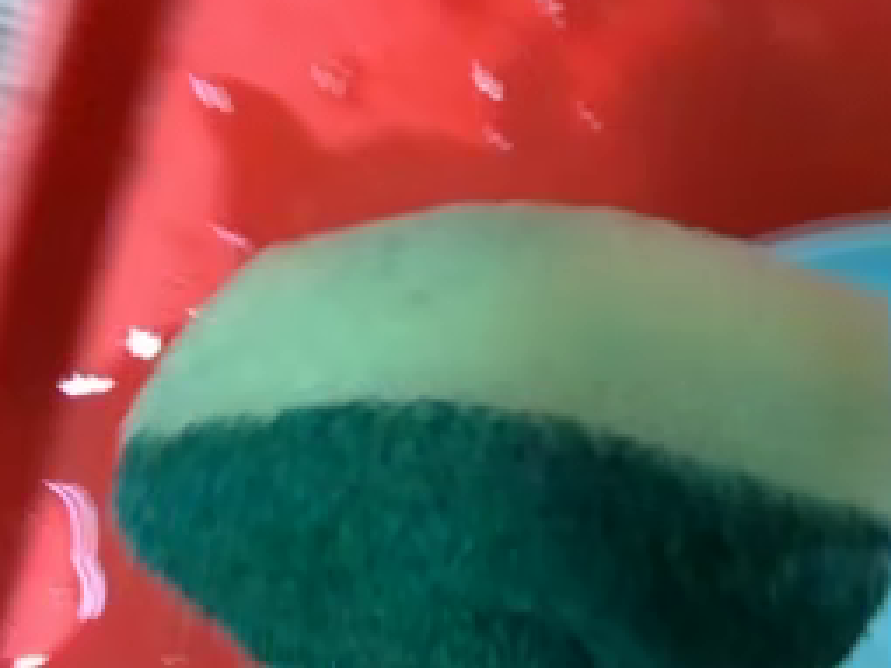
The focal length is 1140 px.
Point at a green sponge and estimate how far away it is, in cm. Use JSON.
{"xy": [518, 456], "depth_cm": 7.3}
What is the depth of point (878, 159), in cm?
17.2
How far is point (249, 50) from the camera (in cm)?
15.5
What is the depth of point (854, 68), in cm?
16.8
